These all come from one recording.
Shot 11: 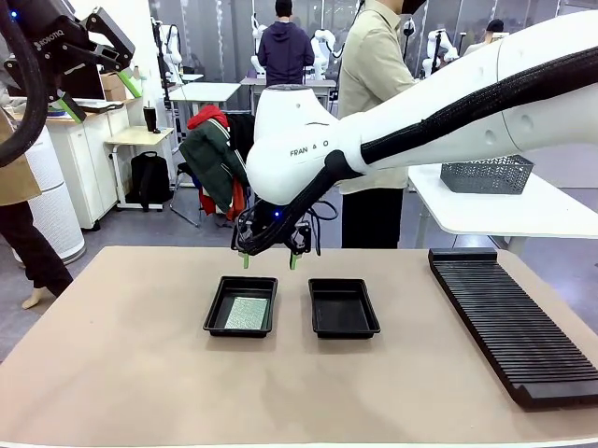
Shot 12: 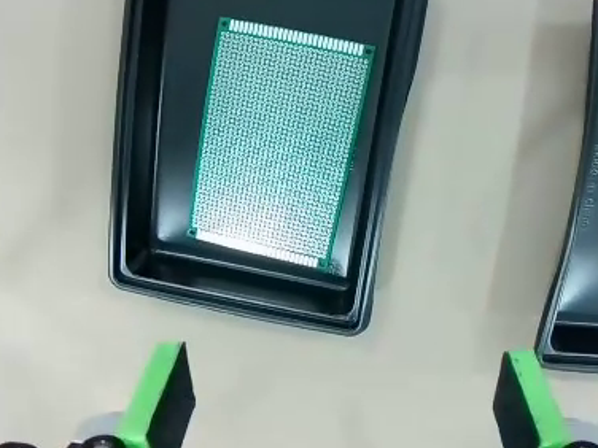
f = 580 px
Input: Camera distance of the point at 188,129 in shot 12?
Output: ~293 millimeters
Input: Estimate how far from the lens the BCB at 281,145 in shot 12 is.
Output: ~287 millimeters
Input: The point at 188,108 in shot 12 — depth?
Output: ~289 millimeters
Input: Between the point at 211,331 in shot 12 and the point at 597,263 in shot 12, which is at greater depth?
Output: The point at 211,331 in shot 12
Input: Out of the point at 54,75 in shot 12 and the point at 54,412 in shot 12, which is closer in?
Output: The point at 54,75 in shot 12
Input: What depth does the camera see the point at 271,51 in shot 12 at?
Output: ~274 millimeters
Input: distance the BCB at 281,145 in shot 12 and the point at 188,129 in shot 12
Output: ~50 millimeters
